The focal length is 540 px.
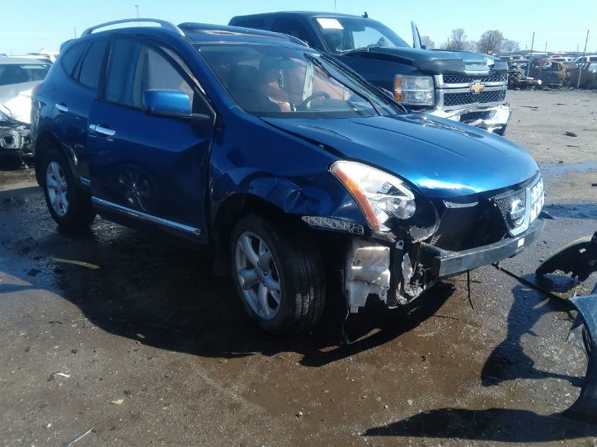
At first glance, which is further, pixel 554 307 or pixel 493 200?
pixel 554 307

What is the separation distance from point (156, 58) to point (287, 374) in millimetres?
2462

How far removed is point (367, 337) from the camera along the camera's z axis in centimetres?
333

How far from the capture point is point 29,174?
881 centimetres

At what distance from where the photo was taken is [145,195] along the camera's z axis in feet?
12.9

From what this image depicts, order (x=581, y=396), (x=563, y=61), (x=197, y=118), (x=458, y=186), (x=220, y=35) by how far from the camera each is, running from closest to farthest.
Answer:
(x=581, y=396) < (x=458, y=186) < (x=197, y=118) < (x=220, y=35) < (x=563, y=61)

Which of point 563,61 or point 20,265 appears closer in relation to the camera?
point 20,265

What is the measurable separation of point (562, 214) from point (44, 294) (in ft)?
17.0

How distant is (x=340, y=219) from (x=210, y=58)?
1683mm

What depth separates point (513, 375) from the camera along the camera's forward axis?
2.91m

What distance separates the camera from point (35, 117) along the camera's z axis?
18.0 ft

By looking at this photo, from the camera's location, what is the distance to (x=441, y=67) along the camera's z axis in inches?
251

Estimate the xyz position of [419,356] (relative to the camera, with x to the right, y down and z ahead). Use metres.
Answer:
(0.70, 0.77, 3.11)

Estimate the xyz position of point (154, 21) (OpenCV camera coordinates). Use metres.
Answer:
(-1.11, -1.56, 4.21)

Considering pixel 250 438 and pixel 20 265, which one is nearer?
pixel 250 438

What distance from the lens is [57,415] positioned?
2.67 m

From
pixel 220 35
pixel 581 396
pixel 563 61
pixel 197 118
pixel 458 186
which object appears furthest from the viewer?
pixel 563 61

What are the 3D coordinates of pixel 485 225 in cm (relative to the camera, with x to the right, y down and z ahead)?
(104, 1, 299)

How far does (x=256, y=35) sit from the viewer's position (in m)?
4.44

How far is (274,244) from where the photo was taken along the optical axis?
3000mm

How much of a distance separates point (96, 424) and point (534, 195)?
9.06 feet

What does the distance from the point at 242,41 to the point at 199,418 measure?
8.92 ft

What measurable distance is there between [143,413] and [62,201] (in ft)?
11.0
